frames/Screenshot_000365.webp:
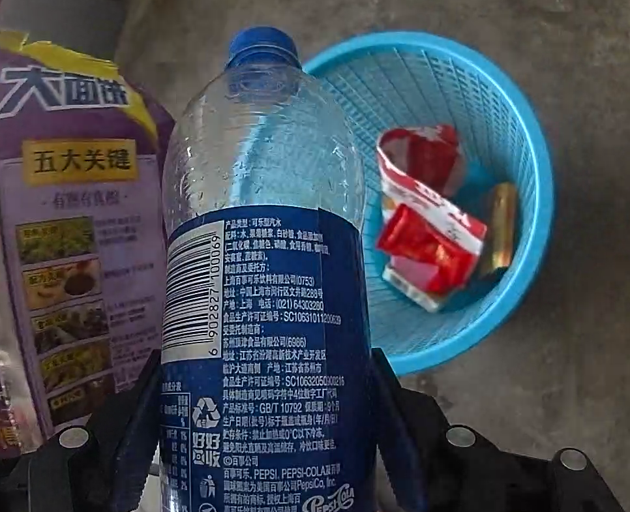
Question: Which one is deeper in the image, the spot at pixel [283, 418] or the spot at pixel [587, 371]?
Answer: spot at pixel [587, 371]

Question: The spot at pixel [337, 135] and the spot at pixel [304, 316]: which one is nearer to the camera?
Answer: spot at pixel [304, 316]

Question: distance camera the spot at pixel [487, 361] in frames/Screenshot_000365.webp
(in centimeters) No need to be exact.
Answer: 38

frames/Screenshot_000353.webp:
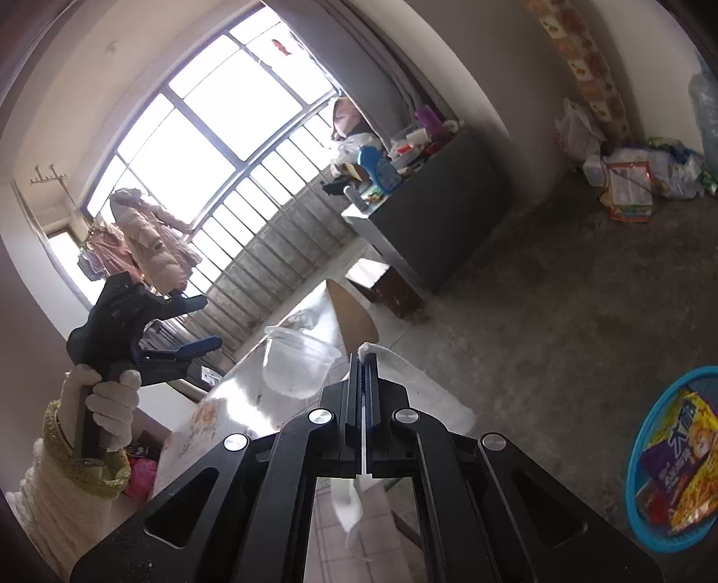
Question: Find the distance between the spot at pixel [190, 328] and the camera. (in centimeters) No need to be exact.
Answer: 223

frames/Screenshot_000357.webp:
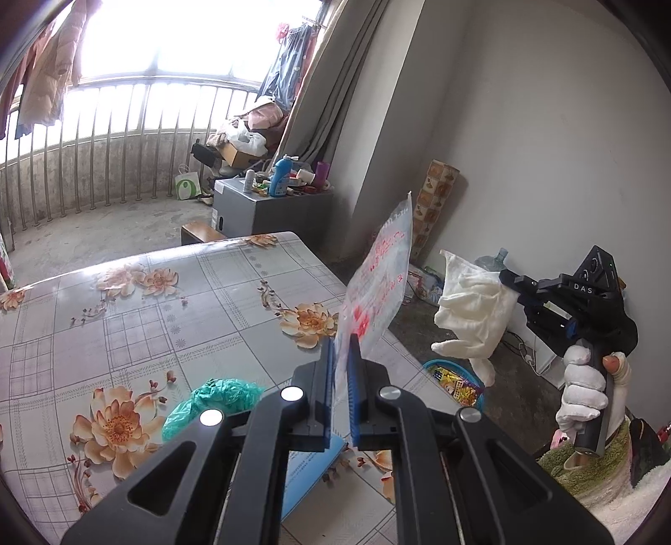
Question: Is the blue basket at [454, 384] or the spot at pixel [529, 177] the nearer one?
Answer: blue basket at [454, 384]

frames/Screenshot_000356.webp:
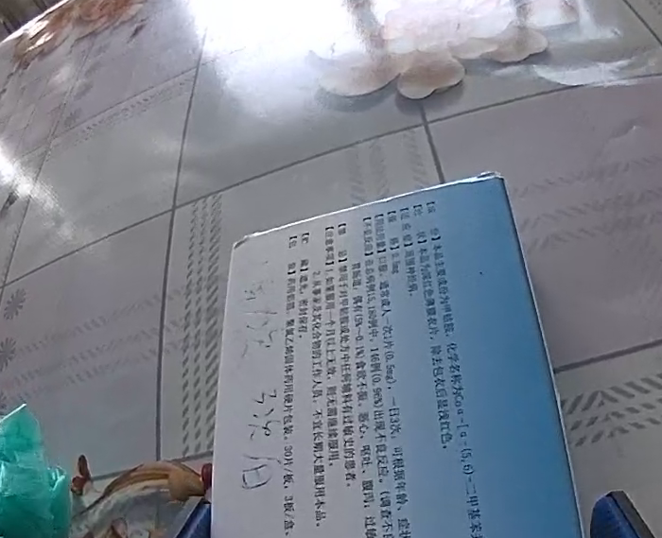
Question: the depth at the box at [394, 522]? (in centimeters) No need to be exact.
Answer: 9

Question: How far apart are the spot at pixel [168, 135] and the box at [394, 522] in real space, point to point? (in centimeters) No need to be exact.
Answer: 19

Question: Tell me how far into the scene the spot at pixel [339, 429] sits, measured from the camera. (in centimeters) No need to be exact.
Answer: 10

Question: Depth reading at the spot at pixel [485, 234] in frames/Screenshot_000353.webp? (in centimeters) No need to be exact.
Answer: 104

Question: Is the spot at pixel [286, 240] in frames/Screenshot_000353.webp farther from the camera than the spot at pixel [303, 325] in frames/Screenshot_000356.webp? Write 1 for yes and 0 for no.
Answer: 1

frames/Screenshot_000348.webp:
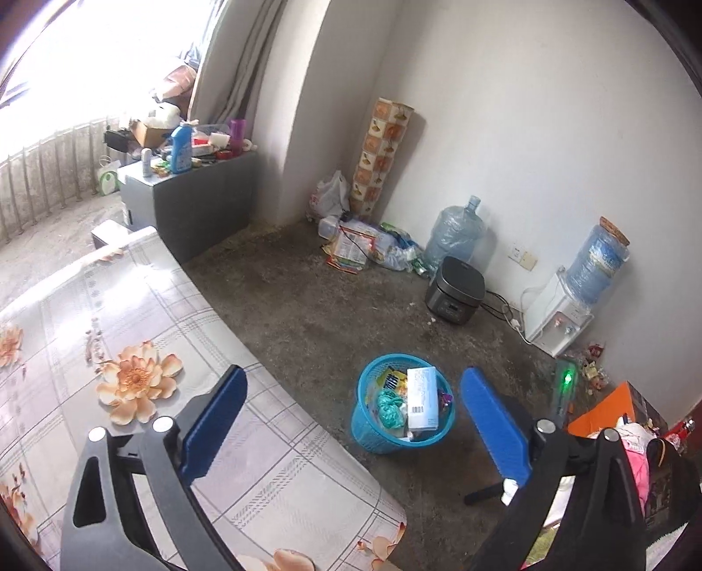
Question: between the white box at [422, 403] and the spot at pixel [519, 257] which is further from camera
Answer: spot at pixel [519, 257]

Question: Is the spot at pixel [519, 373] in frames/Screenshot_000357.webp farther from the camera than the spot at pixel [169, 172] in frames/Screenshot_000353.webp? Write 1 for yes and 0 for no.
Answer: 0

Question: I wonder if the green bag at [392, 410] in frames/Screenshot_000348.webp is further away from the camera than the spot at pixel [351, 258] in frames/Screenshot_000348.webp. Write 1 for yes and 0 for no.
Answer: 0

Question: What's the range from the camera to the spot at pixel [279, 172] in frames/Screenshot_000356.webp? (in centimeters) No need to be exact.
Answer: 20

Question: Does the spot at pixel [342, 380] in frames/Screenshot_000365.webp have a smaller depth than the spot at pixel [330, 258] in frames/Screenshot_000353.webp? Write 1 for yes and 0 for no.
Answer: 1

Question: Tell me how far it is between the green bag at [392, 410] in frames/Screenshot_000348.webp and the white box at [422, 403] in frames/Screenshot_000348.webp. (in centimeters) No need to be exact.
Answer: 7

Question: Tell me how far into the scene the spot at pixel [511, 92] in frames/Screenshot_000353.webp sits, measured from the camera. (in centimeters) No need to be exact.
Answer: 73

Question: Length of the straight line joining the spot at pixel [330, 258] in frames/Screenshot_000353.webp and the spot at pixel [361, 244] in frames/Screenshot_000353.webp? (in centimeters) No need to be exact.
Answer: 39

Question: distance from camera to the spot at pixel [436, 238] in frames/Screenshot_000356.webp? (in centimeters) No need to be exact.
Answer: 12

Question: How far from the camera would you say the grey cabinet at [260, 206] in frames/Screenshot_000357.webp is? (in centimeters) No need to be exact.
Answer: 101

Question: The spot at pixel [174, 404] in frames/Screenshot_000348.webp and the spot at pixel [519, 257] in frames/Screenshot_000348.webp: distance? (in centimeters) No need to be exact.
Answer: 161

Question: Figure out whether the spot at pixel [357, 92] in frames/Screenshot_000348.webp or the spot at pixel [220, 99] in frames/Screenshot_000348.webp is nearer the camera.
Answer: spot at pixel [220, 99] in frames/Screenshot_000348.webp

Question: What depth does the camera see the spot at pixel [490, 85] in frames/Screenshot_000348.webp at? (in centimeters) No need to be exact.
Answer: 93

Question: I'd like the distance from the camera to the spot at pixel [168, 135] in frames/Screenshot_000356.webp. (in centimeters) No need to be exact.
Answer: 24

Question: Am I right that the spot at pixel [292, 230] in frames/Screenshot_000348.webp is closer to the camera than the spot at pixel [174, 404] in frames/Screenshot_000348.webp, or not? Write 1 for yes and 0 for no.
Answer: 0

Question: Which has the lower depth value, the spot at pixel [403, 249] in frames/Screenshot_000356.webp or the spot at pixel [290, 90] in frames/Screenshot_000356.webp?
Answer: spot at pixel [403, 249] in frames/Screenshot_000356.webp

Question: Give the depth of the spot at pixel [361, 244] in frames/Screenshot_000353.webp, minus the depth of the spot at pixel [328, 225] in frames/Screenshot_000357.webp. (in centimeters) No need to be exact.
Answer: 42

